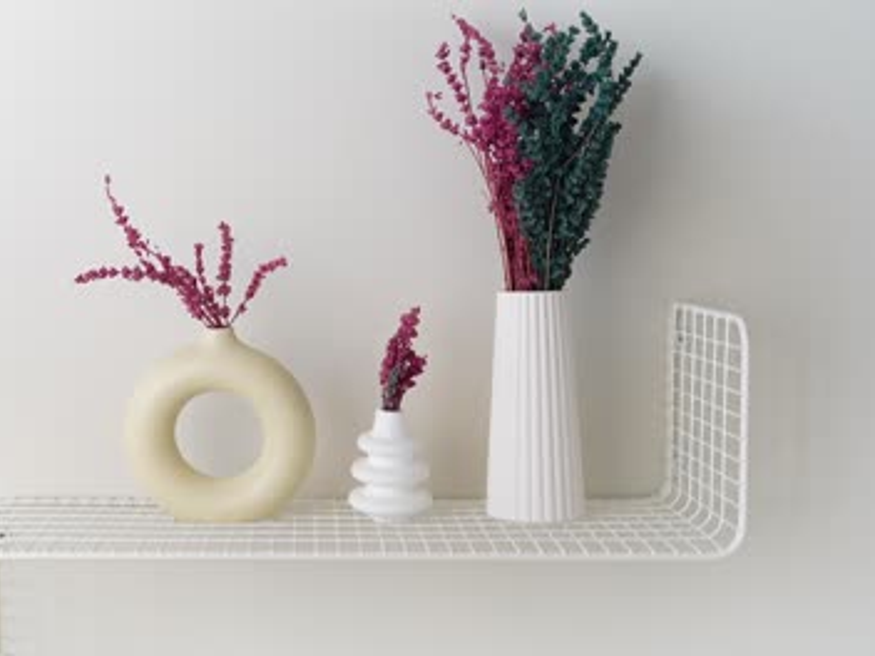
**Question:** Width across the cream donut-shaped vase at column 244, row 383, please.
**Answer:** 6.7 inches

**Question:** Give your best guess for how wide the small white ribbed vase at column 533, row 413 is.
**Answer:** 2.9 inches

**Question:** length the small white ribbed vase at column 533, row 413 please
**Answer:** 7.9 inches

